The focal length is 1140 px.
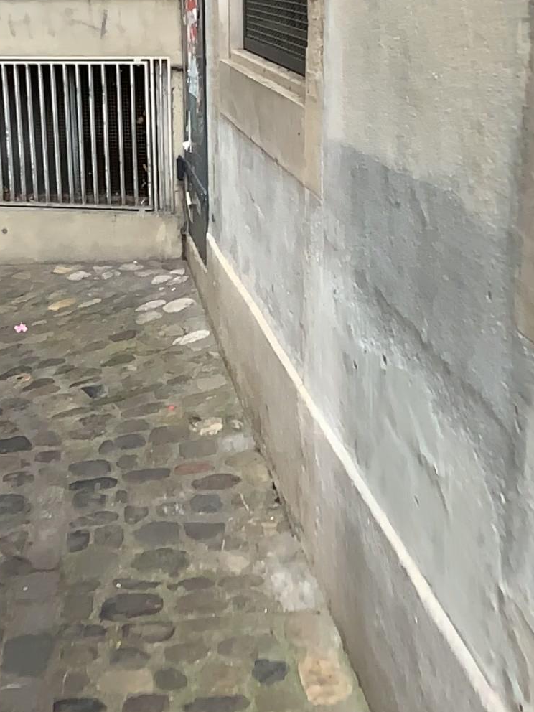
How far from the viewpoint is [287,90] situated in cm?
258

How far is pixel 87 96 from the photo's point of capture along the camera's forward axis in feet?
14.3

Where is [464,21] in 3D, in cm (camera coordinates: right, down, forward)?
(24, -41, 139)

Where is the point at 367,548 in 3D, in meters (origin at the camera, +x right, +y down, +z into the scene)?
(0.17, 0.33, 2.02)

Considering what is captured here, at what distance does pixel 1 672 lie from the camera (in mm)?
2171

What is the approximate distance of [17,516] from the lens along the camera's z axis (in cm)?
269

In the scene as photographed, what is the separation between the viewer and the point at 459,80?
142 cm

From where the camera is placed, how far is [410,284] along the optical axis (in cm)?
170

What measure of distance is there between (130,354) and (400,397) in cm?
195

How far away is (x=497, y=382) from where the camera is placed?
4.52 ft

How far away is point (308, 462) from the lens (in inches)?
92.9

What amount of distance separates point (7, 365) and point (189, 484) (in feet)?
3.34

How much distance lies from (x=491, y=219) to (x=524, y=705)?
0.55m

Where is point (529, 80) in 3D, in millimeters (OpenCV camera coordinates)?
(276, -291, 1212)

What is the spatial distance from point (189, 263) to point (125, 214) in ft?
1.36

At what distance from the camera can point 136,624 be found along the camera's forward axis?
231 cm
